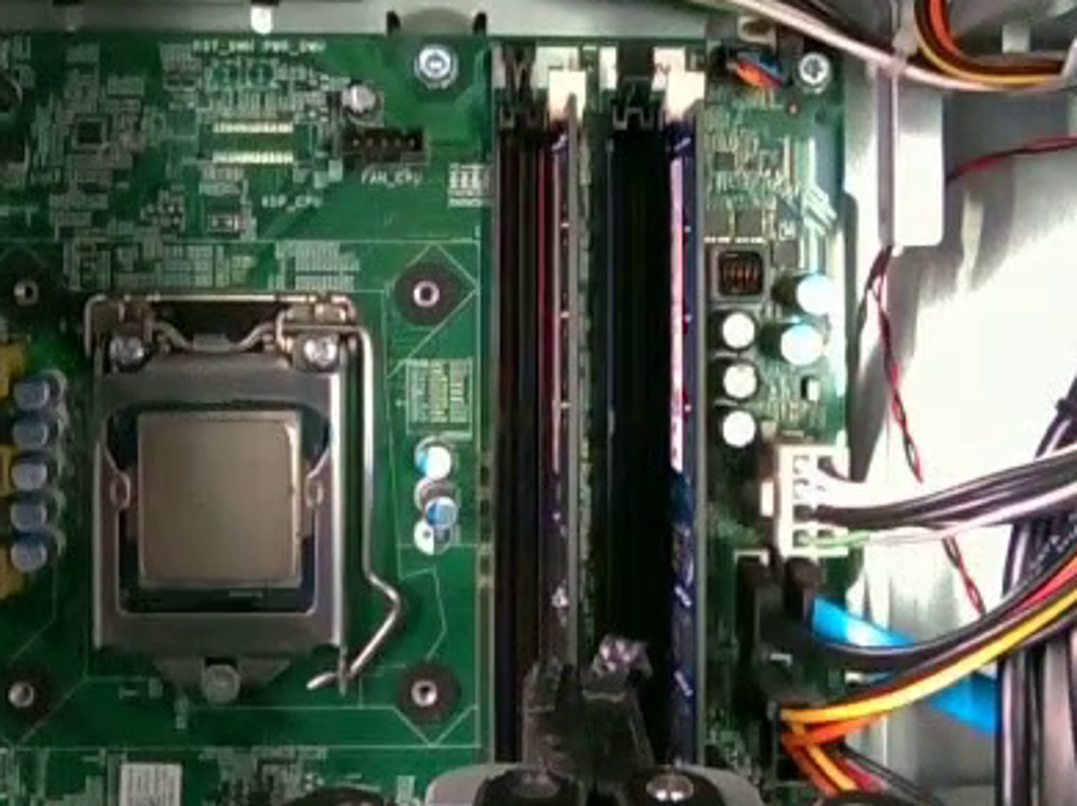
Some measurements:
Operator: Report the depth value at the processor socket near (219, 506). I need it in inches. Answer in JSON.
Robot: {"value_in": 7.8}
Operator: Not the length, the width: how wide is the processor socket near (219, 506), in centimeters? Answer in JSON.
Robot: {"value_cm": 3.1}
